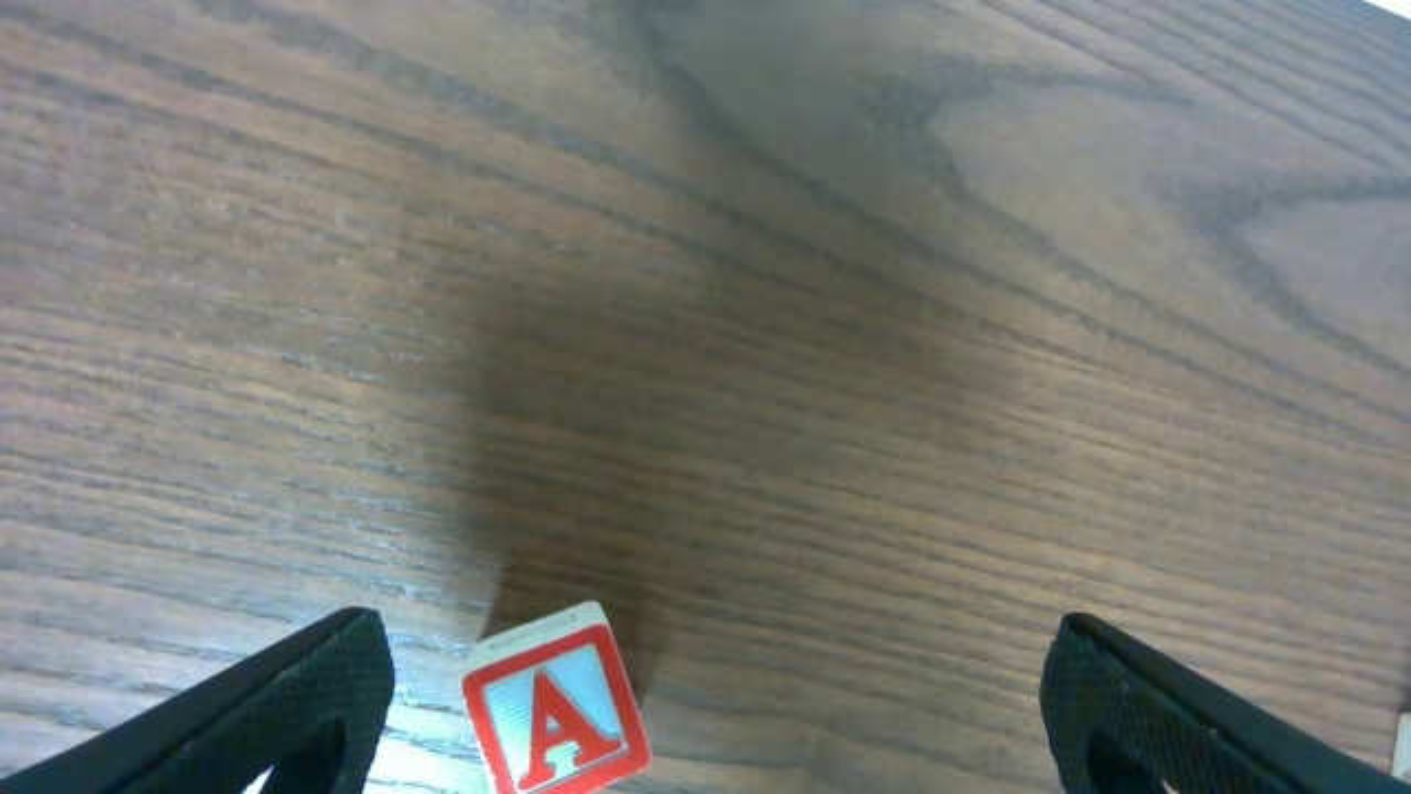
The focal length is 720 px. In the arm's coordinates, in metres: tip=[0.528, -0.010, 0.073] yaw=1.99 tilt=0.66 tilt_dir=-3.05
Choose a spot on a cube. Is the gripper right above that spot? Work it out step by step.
Cube: pixel (556, 711)
Going straight down, the gripper lands at: (624, 591)
Offset right in the image ≈ -0.017 m
Offset up in the image ≈ -0.020 m
Image right, in the arm's axes = (cos(yaw), sin(yaw)) = (cos(1.99), sin(1.99)) = (-0.407, 0.913)
Image up, in the arm's axes = (-sin(yaw), cos(yaw)) = (-0.913, -0.407)
Move = offset right * image right + offset up * image up = -0.017 * (-0.407, 0.913) + (-0.020) * (-0.913, -0.407) = (0.025, -0.007) m
New position = tip + move = (0.528, -0.010) + (0.025, -0.007) = (0.553, -0.017) m
Length of the move = sqrt(0.025^2 + (-0.007)^2) = 0.026 m
Lined up (within 0.02 m)? 0.026 >= 0.02, so no
